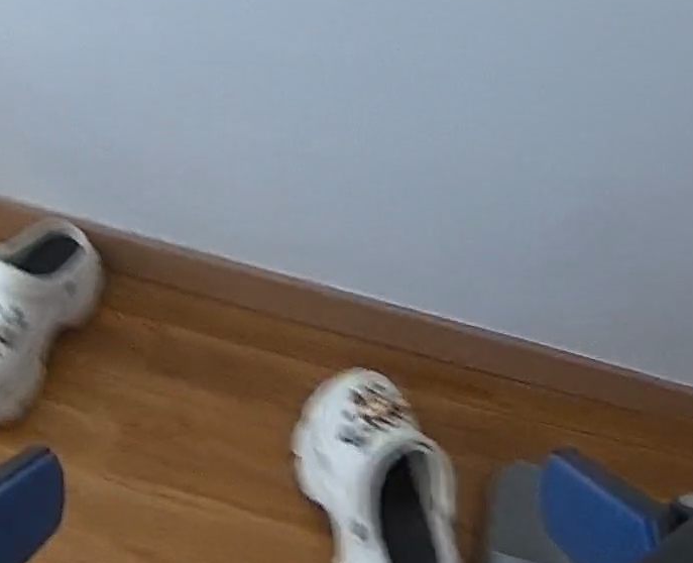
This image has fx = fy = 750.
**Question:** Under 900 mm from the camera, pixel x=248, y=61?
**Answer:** yes

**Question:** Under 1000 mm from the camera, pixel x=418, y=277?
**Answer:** yes

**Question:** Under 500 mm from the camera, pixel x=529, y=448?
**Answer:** no

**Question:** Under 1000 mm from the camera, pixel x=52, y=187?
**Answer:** yes

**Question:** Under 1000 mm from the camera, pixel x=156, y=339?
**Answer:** yes

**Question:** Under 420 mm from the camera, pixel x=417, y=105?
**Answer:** no

